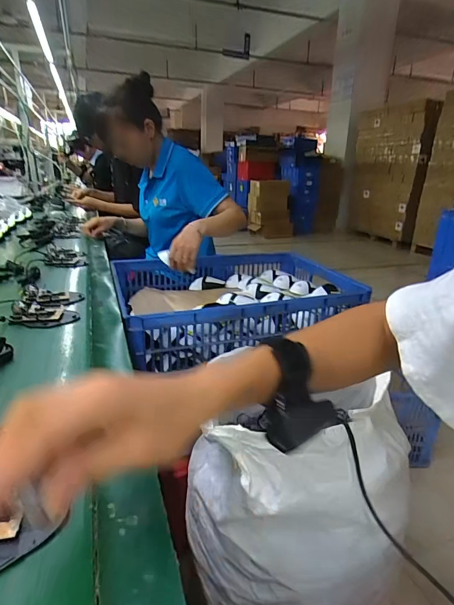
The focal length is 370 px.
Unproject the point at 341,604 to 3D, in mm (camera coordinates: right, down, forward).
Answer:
(143, 377, 456)

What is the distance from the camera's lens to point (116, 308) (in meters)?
0.67

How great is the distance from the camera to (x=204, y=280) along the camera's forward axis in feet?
3.87

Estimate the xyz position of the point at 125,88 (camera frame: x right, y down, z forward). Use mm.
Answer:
(-305, -642, 1097)

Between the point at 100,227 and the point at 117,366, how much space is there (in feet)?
2.98

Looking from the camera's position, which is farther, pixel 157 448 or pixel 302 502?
pixel 302 502

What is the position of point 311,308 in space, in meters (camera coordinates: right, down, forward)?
(0.212, 0.015, 0.915)

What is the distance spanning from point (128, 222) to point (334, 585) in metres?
1.26

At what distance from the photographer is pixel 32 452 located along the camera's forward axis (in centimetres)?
22.1

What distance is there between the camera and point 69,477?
0.737 ft

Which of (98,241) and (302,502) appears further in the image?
(98,241)

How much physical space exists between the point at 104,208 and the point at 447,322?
5.962ft

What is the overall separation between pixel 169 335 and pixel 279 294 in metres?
0.38

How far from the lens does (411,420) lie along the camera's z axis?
1278mm

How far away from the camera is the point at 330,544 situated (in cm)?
44.3

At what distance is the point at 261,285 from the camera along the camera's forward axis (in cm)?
108.5

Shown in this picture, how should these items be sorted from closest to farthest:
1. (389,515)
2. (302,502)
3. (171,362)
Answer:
(302,502), (389,515), (171,362)

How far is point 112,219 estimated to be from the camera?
1.29 meters

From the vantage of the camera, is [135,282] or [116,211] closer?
[135,282]

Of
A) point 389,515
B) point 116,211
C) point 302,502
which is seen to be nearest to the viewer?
point 302,502

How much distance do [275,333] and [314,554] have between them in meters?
0.52

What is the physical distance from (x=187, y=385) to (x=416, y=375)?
0.21m

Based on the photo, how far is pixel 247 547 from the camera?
43.2 cm
